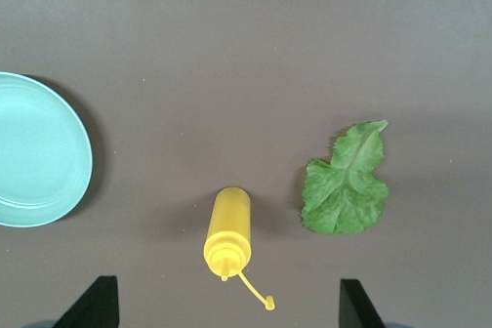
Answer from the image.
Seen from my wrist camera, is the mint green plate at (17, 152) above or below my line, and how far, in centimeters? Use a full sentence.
The vertical component of the mint green plate at (17, 152)'s offset from the gripper axis, in the wrist image, is 1.9cm up.

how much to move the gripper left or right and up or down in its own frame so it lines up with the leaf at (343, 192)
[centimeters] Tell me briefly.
It's 12.7cm to the right and 3.6cm down.

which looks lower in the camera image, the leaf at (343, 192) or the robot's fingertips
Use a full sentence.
The robot's fingertips are lower in the camera image.

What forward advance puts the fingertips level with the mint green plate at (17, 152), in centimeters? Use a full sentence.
The approach depth from the fingertips to the mint green plate at (17, 152) is about 32.3cm.

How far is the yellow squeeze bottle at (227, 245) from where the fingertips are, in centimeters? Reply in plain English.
Straight-line range from the fingertips to the yellow squeeze bottle at (227, 245): 20.6cm.

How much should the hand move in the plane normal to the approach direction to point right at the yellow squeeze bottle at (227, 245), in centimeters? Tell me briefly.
The gripper should go 1.6cm to the left and 5.6cm down.

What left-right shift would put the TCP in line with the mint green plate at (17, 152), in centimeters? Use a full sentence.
I need to move sideways to line up with the mint green plate at (17, 152), and the move is 29.4cm to the left.

